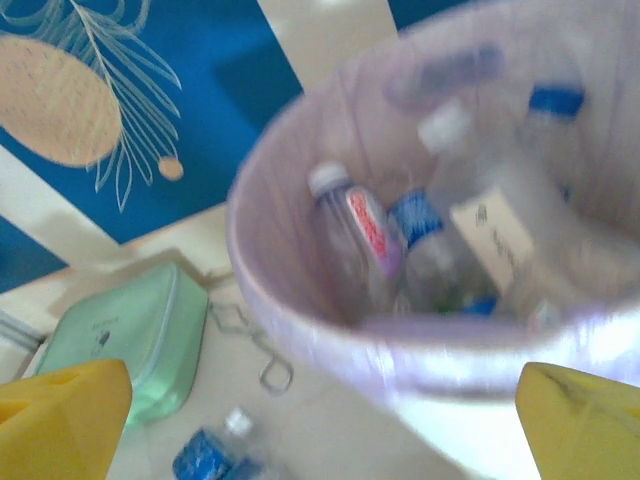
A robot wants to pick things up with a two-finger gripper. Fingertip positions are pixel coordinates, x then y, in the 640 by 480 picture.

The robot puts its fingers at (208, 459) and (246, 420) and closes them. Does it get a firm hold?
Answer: No

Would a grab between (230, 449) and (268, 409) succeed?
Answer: Yes

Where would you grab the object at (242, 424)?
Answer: [[240, 446], [258, 412]]

